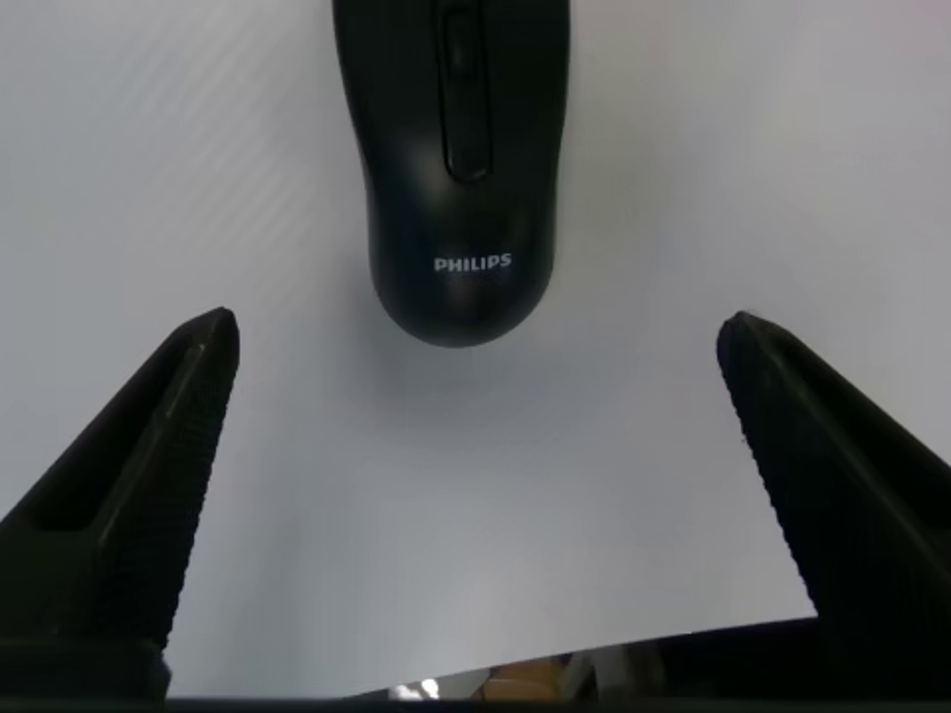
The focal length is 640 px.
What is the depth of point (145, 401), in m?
0.098
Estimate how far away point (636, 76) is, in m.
0.186
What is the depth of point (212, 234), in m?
0.196
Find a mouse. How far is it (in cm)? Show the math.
Location: (452, 62)
Endpoints: (363, 173), (557, 173)
Size in the image = 557 - 363 = 194 px
Physical size ~ 5.0 cm
Depth = focal length * physical size / size in the image = 640 * 5.0 / 194 = 16.5 cm
